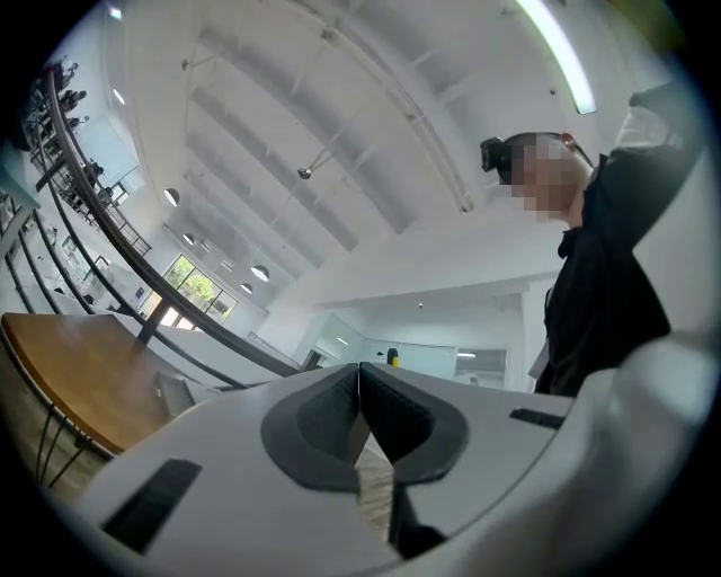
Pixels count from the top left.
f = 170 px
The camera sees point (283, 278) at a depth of 266.3 inches.
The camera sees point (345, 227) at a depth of 151.2 inches.
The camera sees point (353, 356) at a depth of 177.9 inches.
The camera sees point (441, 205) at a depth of 96.4 inches.
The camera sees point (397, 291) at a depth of 82.9 inches.
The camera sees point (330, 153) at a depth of 89.4 inches.
